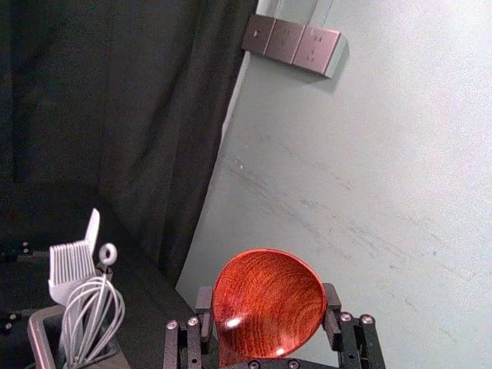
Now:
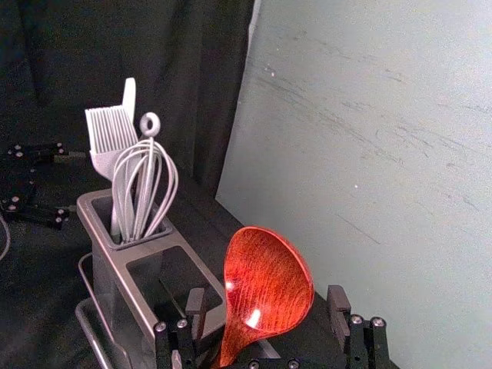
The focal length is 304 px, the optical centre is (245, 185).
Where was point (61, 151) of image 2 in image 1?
[25, 250]
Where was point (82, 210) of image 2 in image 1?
[32, 329]
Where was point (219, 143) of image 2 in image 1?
[188, 223]
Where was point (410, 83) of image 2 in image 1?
[357, 192]
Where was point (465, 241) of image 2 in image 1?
[410, 342]
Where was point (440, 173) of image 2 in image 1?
[385, 274]
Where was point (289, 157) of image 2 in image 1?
[253, 244]
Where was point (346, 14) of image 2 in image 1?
[304, 128]
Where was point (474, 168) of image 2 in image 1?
[412, 273]
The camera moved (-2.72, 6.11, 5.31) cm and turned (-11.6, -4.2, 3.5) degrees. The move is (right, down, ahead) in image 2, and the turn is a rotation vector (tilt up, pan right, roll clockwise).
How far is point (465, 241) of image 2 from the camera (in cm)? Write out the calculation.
In image 1: (410, 342)
Lens distortion: small
Corrected for the turn = (410, 342) rotated by (11.6, 4.2, -3.5) degrees = (433, 265)
Disparity in x = 433 - 465 = -32 px
Pixels from centre = 433 - 245 = 188 px
Depth = (focal length · move right - pixels from centre · move ahead) / disparity = (304 · (-2.72) - 188 · 5.31) / (-32) = (-826.88 - 998.28) / (-32) = -1825.16 / (-32) = 57.0 cm
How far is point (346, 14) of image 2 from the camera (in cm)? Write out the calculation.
In image 1: (304, 128)
Lens distortion: small
Corrected for the turn = (304, 128) rotated by (11.6, 4.2, -3.5) degrees = (326, 55)
Disparity in y = 55 - 14 = 41 px
Pixels from centre = 55 - 185 = -130 px
Depth = (focal length · move down - pixels from centre · move ahead) / disparity = (304 · 6.11 - (-130) · 5.31) / 41 = (1857.44 - (-690.3)) / 41 = 2547.74 / 41 = 62.1 cm
